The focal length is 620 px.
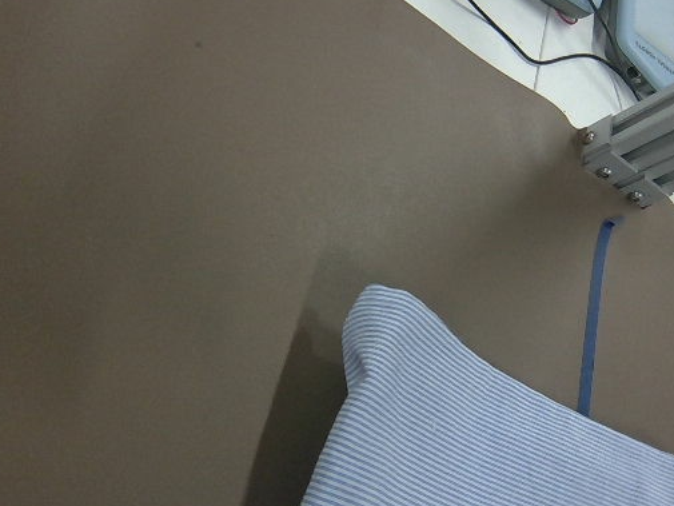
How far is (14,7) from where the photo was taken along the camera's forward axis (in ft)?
0.853

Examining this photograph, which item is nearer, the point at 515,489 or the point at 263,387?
the point at 263,387

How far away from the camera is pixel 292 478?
0.257m

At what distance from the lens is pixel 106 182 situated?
0.257 metres

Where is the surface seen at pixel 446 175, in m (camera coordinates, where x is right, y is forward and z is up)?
(0.063, 0.357, 0.044)

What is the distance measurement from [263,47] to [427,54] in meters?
0.113

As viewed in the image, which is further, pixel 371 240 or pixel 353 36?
pixel 353 36

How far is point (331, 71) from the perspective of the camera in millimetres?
338

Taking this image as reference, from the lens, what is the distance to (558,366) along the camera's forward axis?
14.04 inches

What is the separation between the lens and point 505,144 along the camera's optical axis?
0.392 metres

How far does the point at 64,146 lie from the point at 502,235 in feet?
0.783

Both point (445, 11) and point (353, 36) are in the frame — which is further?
point (445, 11)

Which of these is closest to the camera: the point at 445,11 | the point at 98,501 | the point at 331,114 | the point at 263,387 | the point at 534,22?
the point at 98,501

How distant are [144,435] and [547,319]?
237mm

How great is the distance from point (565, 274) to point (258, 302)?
20.7 cm

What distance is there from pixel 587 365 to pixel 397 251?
0.475ft

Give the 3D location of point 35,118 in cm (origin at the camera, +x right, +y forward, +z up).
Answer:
(-12.1, 25.0, 5.4)

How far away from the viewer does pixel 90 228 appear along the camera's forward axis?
248mm

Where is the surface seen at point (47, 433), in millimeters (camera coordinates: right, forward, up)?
(-102, 218, -63)

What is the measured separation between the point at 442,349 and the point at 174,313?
128mm

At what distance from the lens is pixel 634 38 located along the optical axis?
0.673 meters

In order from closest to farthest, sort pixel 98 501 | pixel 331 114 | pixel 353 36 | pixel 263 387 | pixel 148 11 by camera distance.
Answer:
pixel 98 501
pixel 263 387
pixel 148 11
pixel 331 114
pixel 353 36

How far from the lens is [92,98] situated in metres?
0.265
